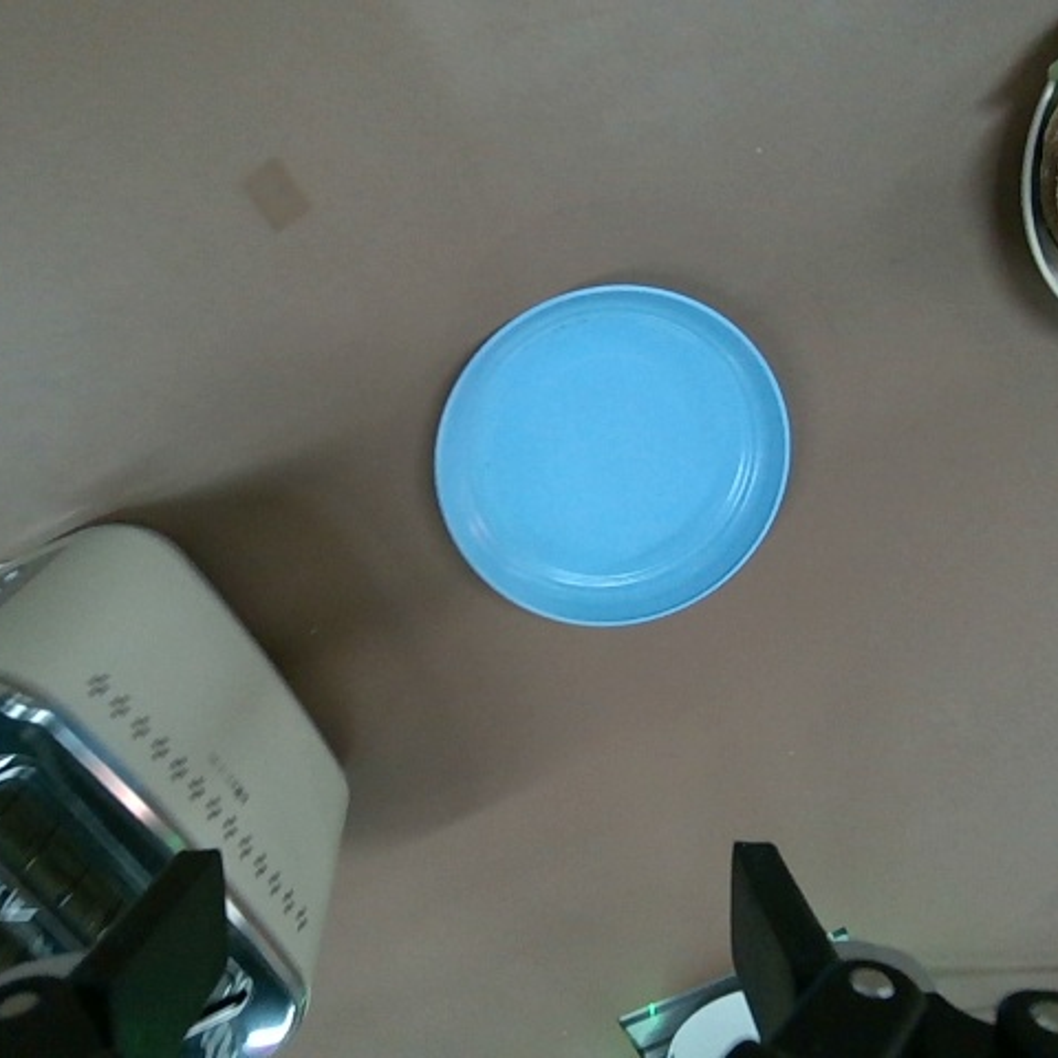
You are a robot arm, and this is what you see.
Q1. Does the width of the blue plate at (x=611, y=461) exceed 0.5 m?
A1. no

